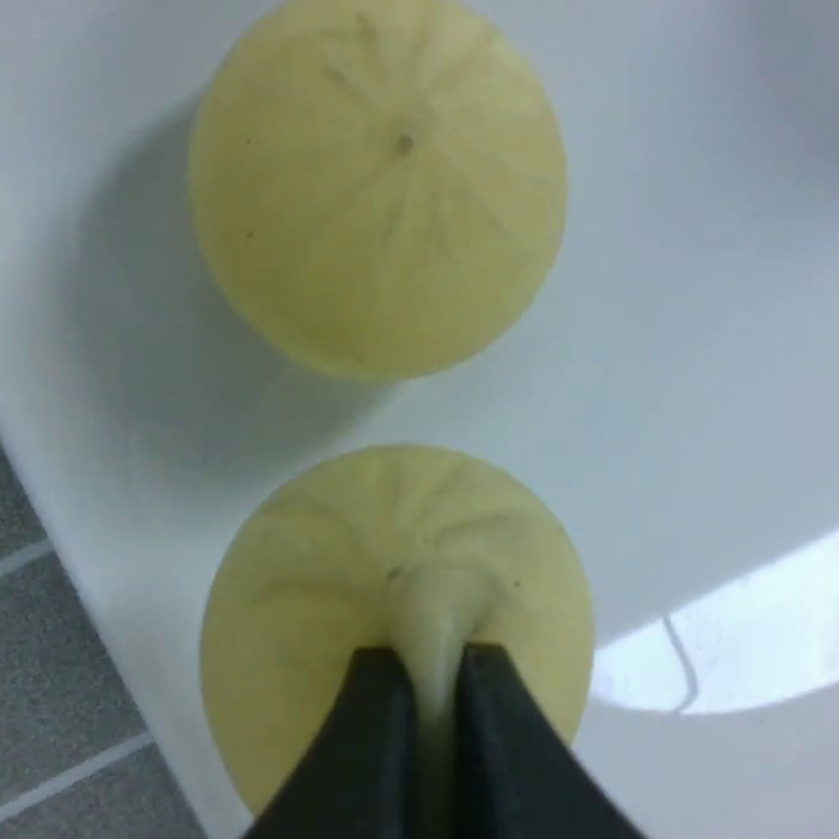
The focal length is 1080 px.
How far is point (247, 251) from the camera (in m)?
0.137
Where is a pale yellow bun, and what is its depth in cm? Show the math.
Pixel: (375, 181)
Opposite edges: (188, 191), (567, 191)
Size in pixels = 567 - 188 = 379 px
True size: about 5.0 cm
Depth = focal length * true size / size in pixels = 1080 * 5.0 / 379 = 14.2 cm
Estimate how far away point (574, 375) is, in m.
0.182
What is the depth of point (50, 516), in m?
0.166
